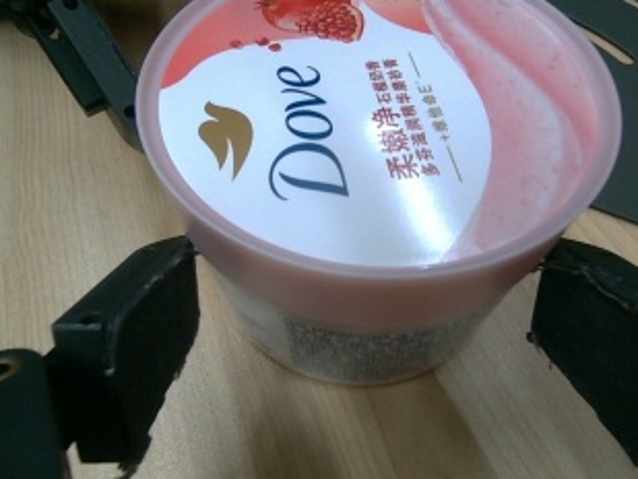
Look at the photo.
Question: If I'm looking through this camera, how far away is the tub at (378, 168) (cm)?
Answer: approx. 8.0 cm

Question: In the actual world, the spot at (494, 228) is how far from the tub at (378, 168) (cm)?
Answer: approx. 2.2 cm

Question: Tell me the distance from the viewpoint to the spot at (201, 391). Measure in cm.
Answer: approx. 12.7 cm

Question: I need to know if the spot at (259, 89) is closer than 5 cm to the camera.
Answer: no

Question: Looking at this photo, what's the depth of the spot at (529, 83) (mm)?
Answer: approx. 90 mm

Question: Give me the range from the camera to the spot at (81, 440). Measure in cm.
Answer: approx. 6.4 cm

